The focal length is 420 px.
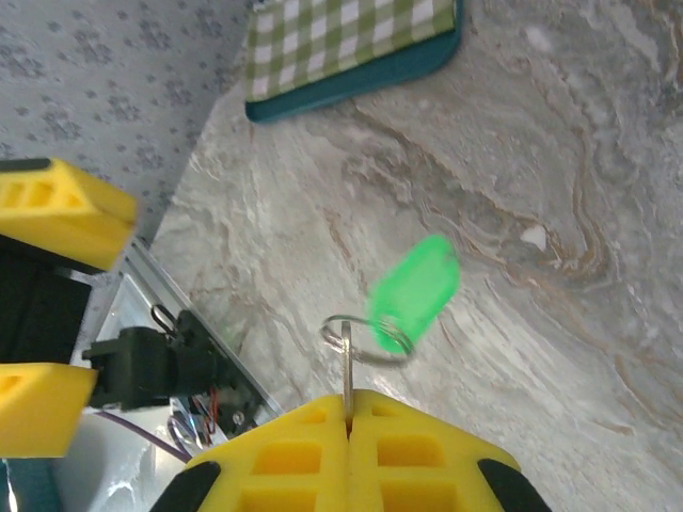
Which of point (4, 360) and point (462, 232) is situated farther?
point (462, 232)

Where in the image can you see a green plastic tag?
[416,291]

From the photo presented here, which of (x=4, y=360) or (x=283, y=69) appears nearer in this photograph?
(x=4, y=360)

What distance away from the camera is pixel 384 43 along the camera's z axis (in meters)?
0.451

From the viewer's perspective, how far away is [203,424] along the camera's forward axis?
517 millimetres

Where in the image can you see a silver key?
(347, 368)

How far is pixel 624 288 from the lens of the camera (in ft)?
0.979

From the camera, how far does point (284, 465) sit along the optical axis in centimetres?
7.2

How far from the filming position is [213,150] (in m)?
0.629

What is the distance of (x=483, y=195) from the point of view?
0.372 metres

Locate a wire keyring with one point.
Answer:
(368, 334)

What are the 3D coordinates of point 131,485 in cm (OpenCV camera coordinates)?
(-31.2, 33.9, 61.0)

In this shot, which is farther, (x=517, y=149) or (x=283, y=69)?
(x=283, y=69)

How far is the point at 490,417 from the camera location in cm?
33.8

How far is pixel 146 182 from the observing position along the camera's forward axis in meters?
0.696

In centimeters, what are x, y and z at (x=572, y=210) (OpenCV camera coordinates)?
(18.1, -3.6, 32.7)

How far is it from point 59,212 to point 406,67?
0.383 meters

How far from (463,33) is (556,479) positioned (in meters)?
0.402

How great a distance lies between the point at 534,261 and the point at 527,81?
16.2 centimetres

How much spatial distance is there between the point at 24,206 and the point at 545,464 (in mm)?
356
